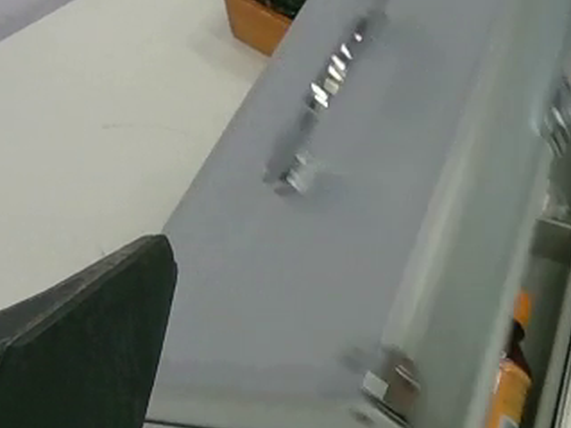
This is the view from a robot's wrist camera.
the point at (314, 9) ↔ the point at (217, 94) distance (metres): 0.206
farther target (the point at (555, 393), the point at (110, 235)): point at (110, 235)
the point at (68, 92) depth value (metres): 0.568
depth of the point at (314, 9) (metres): 0.356
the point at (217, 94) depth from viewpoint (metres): 0.550
